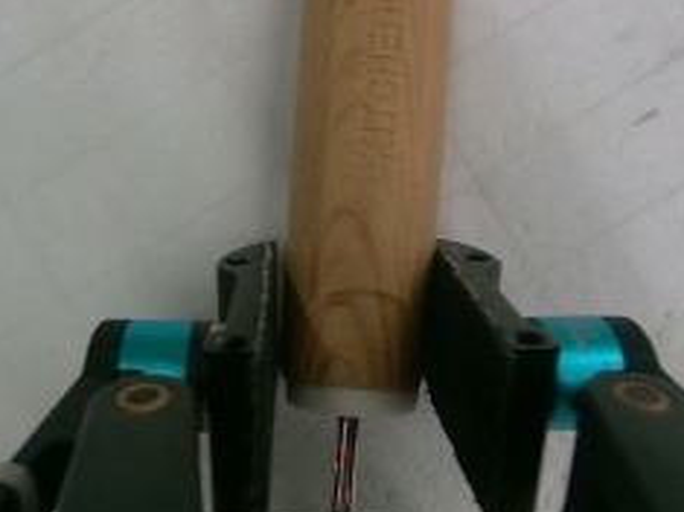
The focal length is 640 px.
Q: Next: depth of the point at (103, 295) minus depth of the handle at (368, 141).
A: around 2.1 cm
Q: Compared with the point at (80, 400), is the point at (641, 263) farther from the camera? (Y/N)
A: Y
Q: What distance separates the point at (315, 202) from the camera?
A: around 8.9 cm
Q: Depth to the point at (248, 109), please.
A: around 11.3 cm
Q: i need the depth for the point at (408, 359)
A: around 8.9 cm
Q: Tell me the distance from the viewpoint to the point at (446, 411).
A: around 8.6 cm
